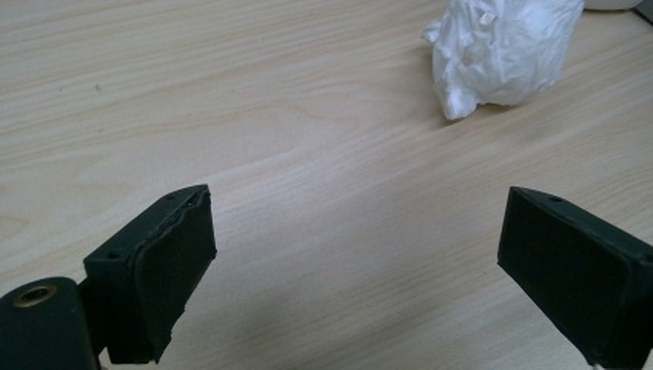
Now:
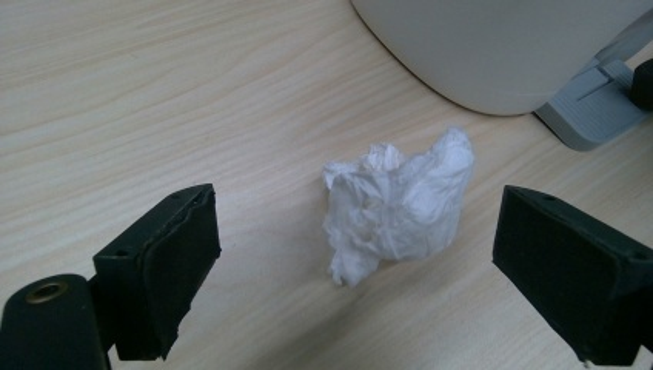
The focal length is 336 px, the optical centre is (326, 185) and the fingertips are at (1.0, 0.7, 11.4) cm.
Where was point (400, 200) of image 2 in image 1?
[514, 15]
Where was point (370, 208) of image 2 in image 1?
[482, 29]
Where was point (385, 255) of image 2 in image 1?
[491, 79]
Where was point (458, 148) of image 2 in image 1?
out of view
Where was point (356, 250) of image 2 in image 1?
[460, 80]
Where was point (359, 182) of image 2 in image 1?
[474, 3]
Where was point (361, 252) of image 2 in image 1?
[463, 86]
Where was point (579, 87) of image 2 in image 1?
out of view
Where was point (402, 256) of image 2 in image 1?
[508, 80]
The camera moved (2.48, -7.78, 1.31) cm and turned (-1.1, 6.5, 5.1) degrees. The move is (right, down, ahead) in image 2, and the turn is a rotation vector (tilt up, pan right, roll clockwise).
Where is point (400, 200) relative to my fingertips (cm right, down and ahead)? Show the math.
Same point in image 1: (514, 15)
Lens distortion: small
With the camera's turn undone = (514, 15) rotated by (1.1, -6.5, -5.1) degrees = (453, 2)
Shift in y = 2 − 200 = -198 px
Pixels from centre = 2 − 185 = -183 px
Depth = (focal length × move down − pixels from centre × move ahead) / shift = (336 × (-7.78) − (-183) × 1.31) / (-198) = (-2614.08 − (-239.73)) / (-198) = -2374.35 / (-198) = 12.0 cm
Right of the camera = (x − centre x) × depth / focal length = (400 − 326) × 12.0 / 336 = 2.6 cm
Down from the camera = (y − centre y) × depth / focal length = (200 − 185) × 12.0 / 336 = 0.5 cm
From the fingertips = (right, down, depth) − fingertips = (2.6, 0.5, 12.0) − (1.0, 0.7, 11.4) = (1.6, -0.2, 0.6) cm
Would the fingertips close on that exact spot? maybe
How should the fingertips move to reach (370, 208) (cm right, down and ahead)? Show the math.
Same point in image 1: (482, 29)
Lens distortion: small
With the camera's turn undone = (482, 29) rotated by (1.1, -6.5, -5.1) degrees = (425, 17)
Shift in y = 17 − 208 = -191 px
Pixels from centre = 17 − 185 = -168 px
Depth = (focal length × move down − pixels from centre × move ahead) / shift = (336 × (-7.78) − (-168) × 1.31) / (-191) = (-2614.08 − (-220.08)) / (-191) = -2394 / (-191) = 12.5 cm
Right of the camera = (x − centre x) × depth / focal length = (370 − 326) × 12.5 / 336 = 1.6 cm
Down from the camera = (y − centre y) × depth / focal length = (208 − 185) × 12.5 / 336 = 0.9 cm
From the fingertips = (right, down, depth) − fingertips = (1.6, 0.9, 12.5) − (1.0, 0.7, 11.4) = (0.6, 0.2, 1.1) cm
Would the fingertips close on that exact spot? maybe
